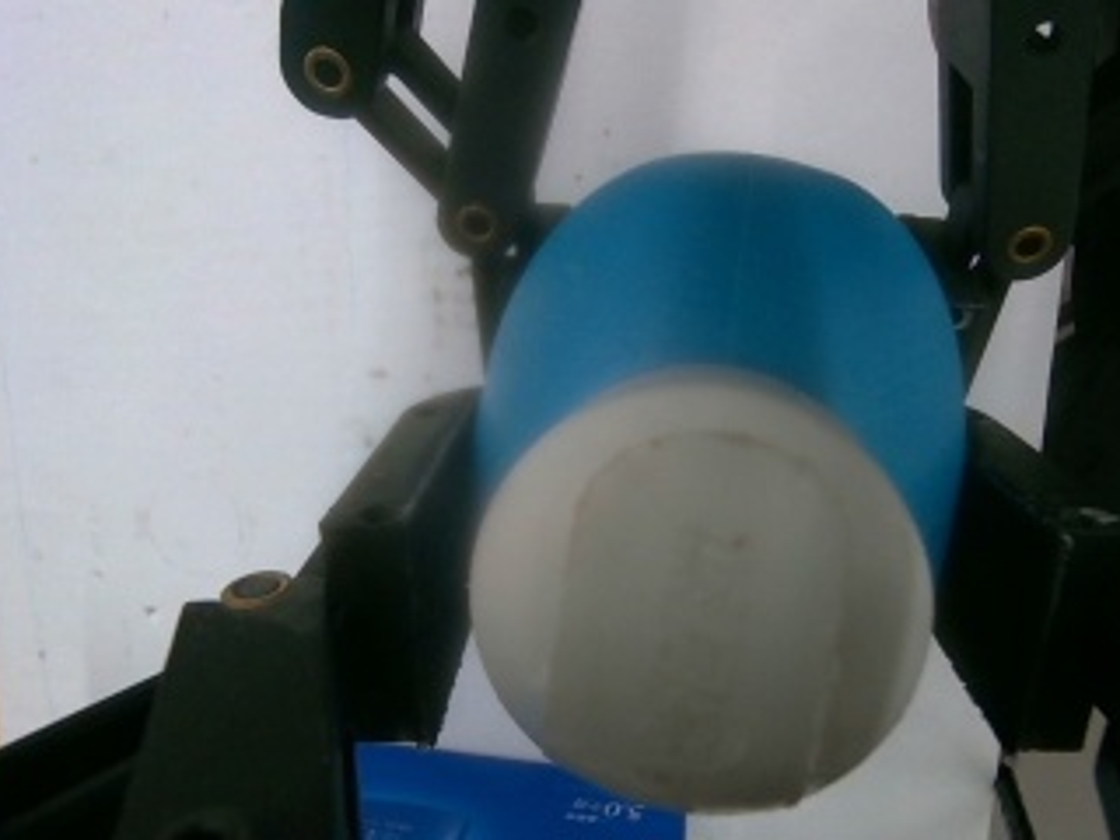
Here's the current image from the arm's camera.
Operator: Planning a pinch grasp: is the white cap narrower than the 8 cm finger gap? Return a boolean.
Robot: true
